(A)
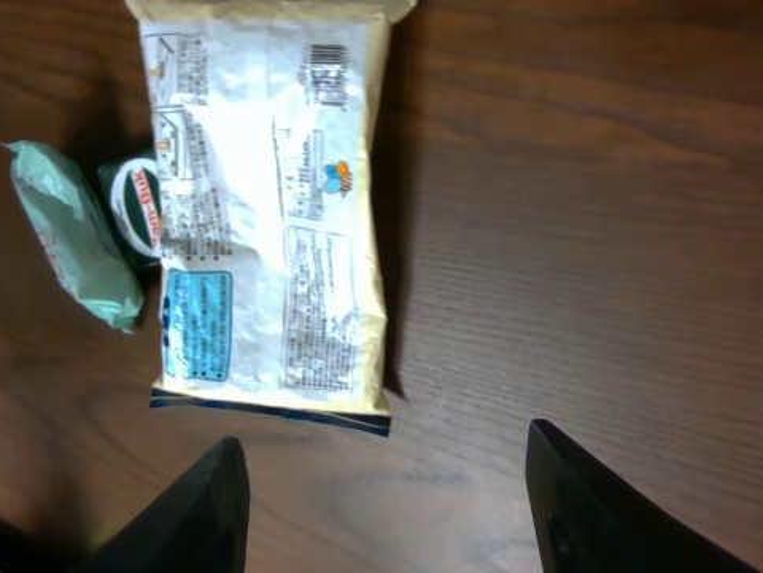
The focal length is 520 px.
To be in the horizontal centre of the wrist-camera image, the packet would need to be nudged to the right.
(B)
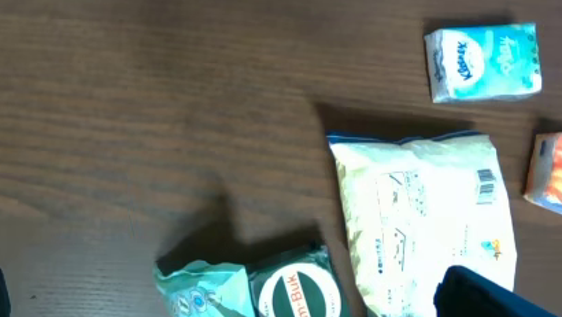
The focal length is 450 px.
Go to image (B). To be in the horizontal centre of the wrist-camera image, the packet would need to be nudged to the left.
